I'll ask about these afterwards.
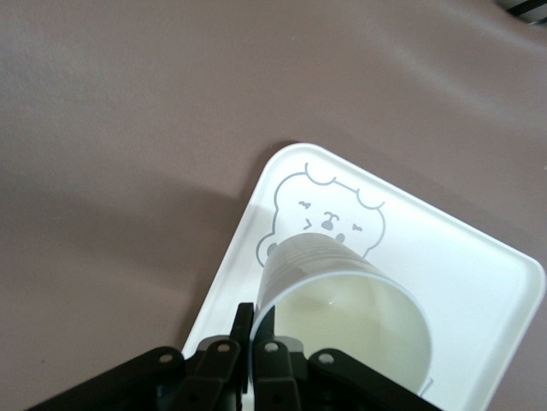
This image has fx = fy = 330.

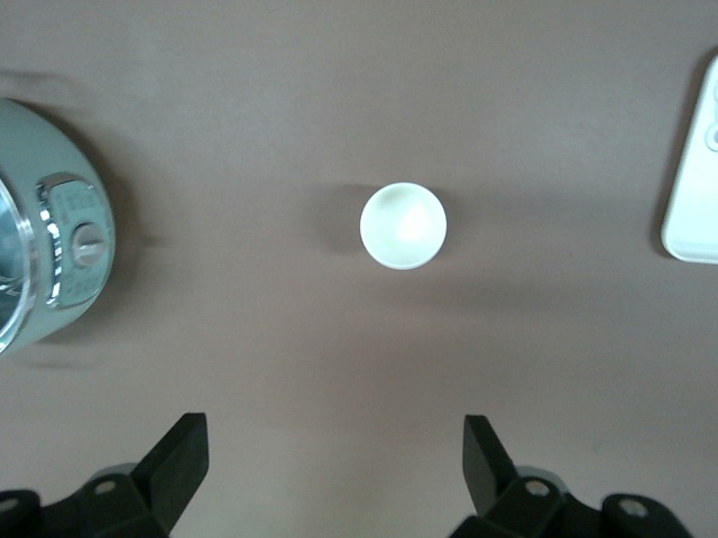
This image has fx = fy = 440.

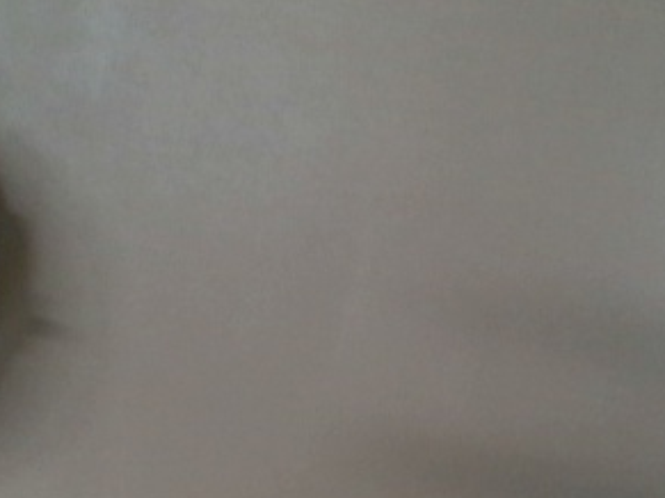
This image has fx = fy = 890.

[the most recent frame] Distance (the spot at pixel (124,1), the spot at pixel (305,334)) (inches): 8.8
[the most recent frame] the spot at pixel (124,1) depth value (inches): 21.4
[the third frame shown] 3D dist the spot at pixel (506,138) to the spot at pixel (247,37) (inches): 6.4
